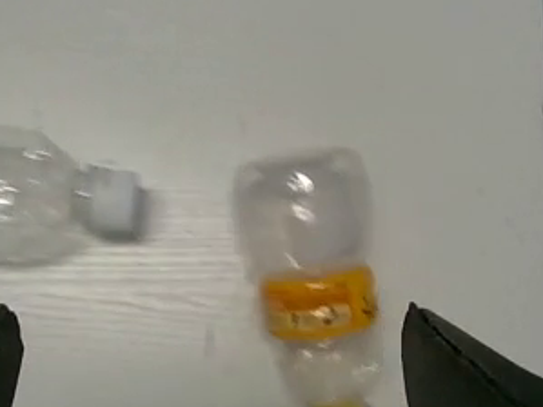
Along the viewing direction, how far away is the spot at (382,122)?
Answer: Close to 39.1 centimeters.
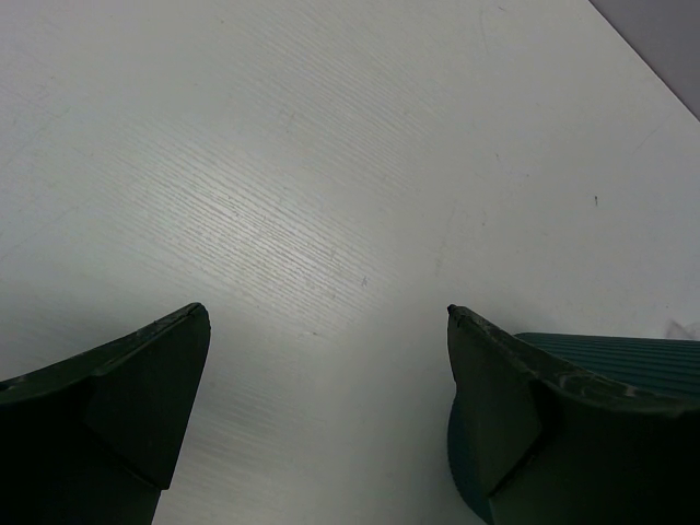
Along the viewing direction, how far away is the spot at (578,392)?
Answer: Close to 7.5 centimeters.
